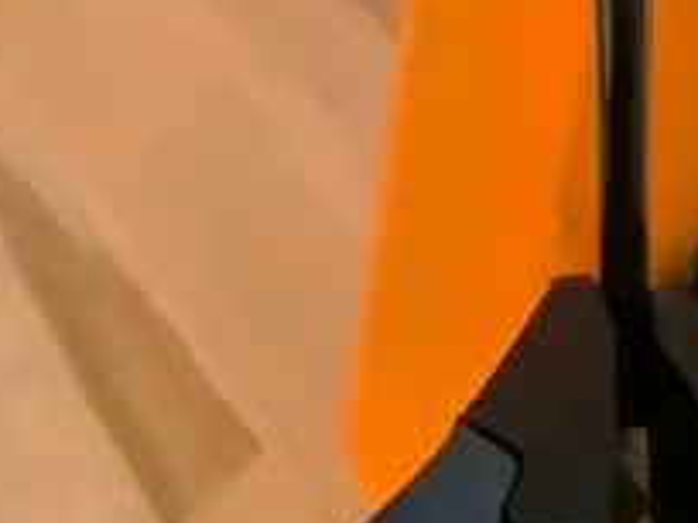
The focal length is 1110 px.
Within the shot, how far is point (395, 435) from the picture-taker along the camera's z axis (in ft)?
0.787

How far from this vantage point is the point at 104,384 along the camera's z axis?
10.69 inches

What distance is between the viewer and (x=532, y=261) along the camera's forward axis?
22.4 cm

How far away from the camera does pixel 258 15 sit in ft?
0.818

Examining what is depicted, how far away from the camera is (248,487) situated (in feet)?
0.841

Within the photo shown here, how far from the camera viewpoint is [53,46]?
0.274 metres

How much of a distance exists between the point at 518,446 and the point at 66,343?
8.53 inches

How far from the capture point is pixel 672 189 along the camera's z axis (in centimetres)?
20.9

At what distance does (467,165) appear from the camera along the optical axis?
22.9 cm

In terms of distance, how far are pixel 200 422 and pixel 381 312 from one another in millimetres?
51

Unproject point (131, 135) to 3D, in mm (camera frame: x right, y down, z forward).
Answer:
(-48, -30, 265)

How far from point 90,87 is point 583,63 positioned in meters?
0.119

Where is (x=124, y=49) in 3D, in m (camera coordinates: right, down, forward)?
(-0.051, -0.050, 0.265)

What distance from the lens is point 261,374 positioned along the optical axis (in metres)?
0.253

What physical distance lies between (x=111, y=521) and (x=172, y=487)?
0.018 m

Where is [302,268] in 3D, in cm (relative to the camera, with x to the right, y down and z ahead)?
(-0.9, 0.1, 24.7)
